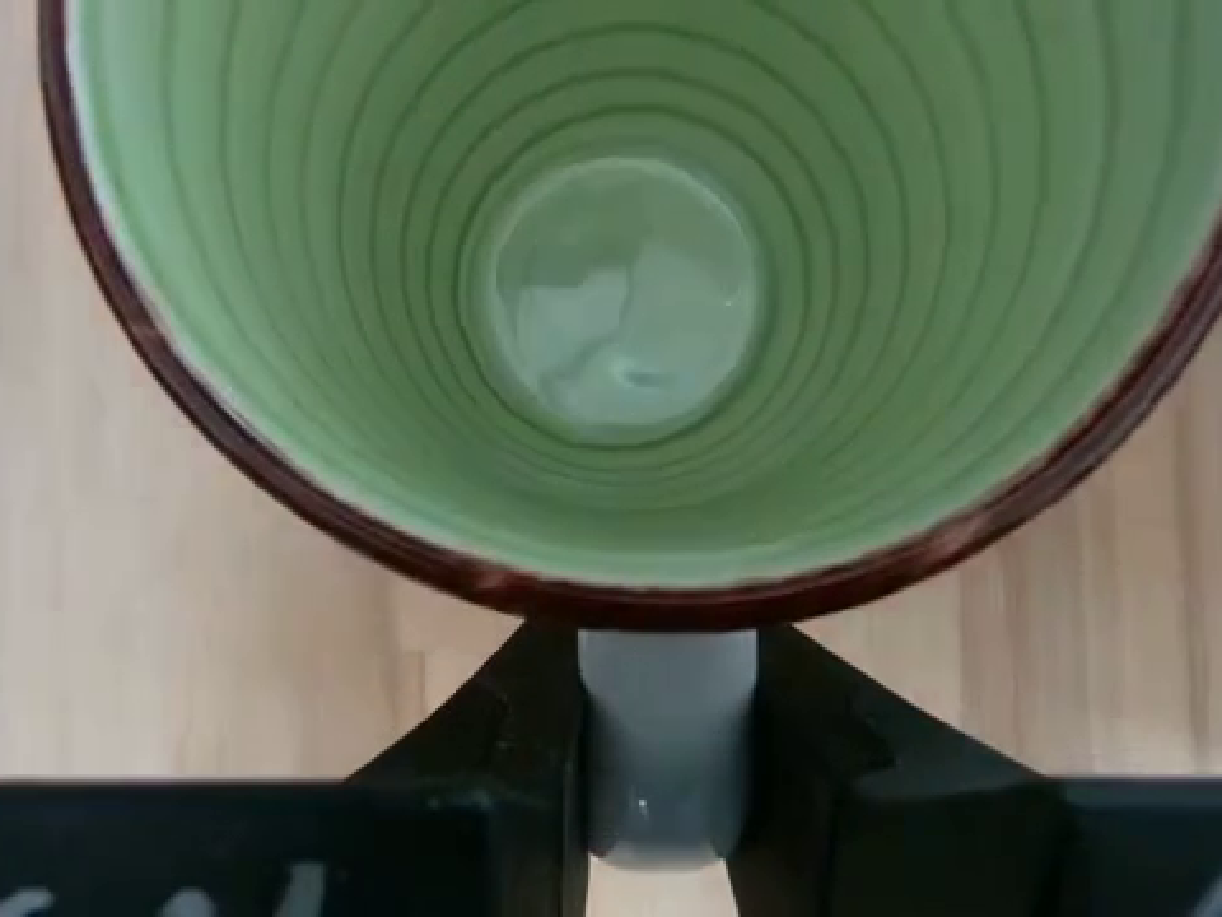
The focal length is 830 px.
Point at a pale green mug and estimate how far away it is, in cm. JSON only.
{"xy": [655, 284], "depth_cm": 14.9}
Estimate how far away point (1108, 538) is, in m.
0.171
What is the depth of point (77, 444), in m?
0.159
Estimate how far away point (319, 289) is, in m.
0.089
